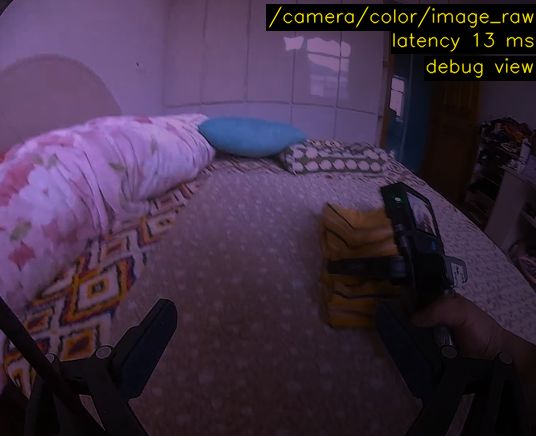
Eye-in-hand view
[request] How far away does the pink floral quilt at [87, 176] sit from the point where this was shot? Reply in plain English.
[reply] 36.6 cm.
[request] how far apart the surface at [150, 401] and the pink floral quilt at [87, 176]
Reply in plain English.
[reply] It's about 41.8 cm.
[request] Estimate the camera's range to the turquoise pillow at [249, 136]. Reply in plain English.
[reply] Roughly 82.9 cm from the viewpoint.
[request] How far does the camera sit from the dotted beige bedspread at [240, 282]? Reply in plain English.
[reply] Roughly 35.3 cm.
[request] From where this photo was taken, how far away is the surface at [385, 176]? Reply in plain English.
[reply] Approximately 88.6 cm.
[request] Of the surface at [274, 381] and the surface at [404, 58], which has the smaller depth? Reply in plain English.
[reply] The surface at [274, 381] is closest.
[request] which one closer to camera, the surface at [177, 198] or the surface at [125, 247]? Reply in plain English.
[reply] Pretty sure it's the surface at [125, 247].
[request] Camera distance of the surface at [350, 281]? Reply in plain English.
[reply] Around 30.5 cm.
